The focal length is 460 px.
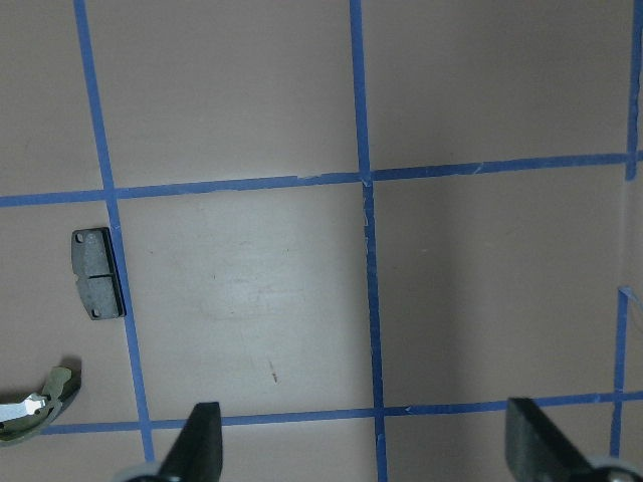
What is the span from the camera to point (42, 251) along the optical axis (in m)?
0.445

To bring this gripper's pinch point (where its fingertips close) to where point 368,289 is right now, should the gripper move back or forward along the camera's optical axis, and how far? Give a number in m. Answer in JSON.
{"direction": "forward", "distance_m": 0.289}

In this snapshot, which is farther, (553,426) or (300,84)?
(300,84)

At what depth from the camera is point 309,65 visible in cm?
41.1

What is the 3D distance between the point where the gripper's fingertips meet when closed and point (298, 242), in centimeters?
28.9

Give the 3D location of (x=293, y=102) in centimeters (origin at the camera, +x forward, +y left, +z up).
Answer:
(41.7, 2.9, 12.3)

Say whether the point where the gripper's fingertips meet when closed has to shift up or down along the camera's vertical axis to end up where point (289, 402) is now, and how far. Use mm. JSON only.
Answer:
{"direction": "down", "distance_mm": 106}

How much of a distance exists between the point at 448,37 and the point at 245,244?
0.260 metres

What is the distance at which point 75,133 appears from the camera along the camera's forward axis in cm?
42.4

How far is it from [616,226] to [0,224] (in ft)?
1.910

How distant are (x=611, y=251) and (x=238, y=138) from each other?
0.366 m

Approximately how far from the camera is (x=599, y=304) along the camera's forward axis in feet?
1.477

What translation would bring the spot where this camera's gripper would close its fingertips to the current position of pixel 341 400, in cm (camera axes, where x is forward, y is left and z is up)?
(31.1, -0.4, -10.4)

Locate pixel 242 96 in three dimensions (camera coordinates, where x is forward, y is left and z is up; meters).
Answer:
(0.417, 0.075, 0.129)

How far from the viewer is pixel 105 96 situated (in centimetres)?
41.8

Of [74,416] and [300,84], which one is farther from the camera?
[74,416]

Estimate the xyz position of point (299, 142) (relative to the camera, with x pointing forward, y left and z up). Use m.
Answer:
(0.424, 0.024, 0.089)

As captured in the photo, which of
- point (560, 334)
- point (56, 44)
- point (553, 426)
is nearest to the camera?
point (553, 426)

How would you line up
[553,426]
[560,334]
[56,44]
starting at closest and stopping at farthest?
[553,426]
[56,44]
[560,334]

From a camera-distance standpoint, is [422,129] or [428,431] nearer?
[422,129]

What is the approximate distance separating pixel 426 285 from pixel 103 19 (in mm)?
378

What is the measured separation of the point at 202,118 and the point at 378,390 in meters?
0.312

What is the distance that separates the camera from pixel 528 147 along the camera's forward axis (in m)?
0.423

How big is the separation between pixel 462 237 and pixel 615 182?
148 mm

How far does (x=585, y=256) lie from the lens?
44.1 centimetres

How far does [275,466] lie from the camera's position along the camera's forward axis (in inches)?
19.13

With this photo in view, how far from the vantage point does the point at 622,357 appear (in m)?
0.460
